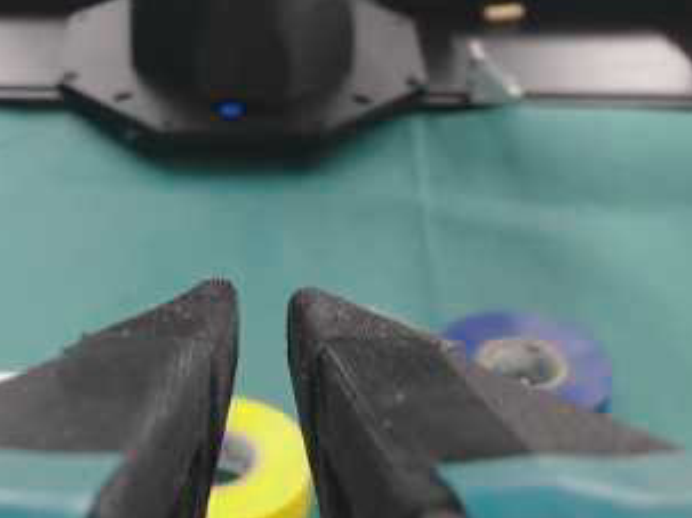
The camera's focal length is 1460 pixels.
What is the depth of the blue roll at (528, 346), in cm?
63.1
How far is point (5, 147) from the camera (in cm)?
79.8
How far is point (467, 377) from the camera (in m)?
0.120
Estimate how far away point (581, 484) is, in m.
0.088
